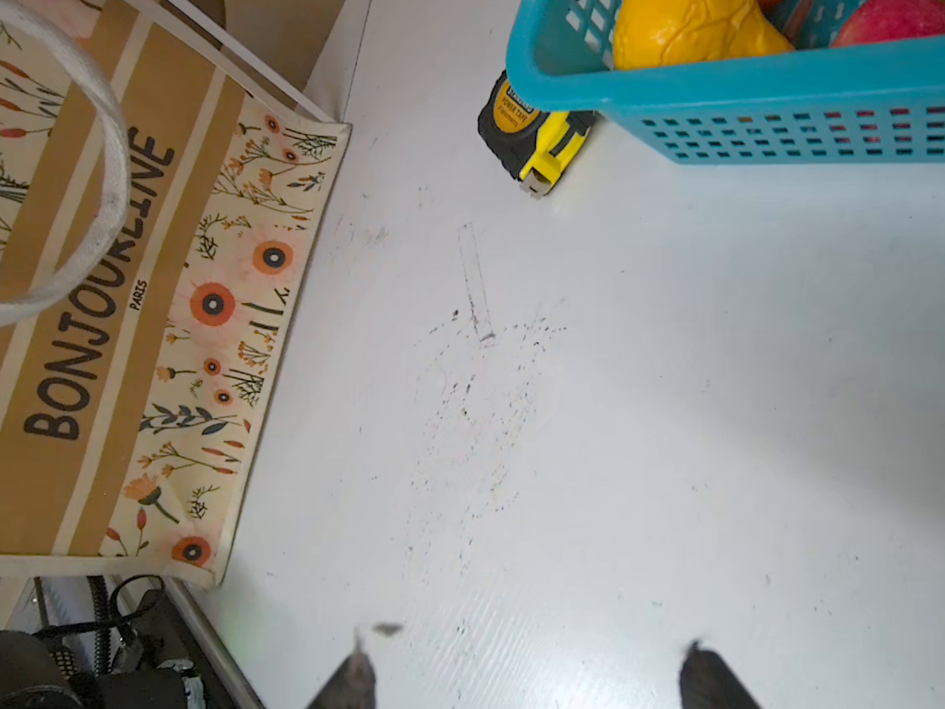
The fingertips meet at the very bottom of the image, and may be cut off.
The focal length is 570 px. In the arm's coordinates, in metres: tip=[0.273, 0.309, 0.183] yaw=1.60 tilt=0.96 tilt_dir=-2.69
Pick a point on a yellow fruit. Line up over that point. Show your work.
Yellow fruit: pixel (689, 4)
Spot straight below the gripper: (735, 633)
Gap right in the image ≈ 0.030 m, ignoring height (the point only appears left of the landing spot because of the viewpoint)
Gap up in the image ≈ 0.222 m
Image right, in the arm's axes = (cos(yaw), sin(yaw)) = (cos(1.60), sin(1.60)) = (-0.029, 1.000)
Image up, in the arm's axes = (-sin(yaw), cos(yaw)) = (-1.000, -0.029)
Move = gap right × image right + gap up × image up = 0.030 × (-0.029, 1.000) + 0.222 × (-1.000, -0.029) = (-0.223, 0.024) m
Target = tip + move = (0.273, 0.309) + (-0.223, 0.024) = (0.050, 0.333) m
Distance to move = √((-0.223)² + 0.024²) = 0.224 m
Lined up before moving (within 0.02 m)? 0.224 ≥ 0.02, so no
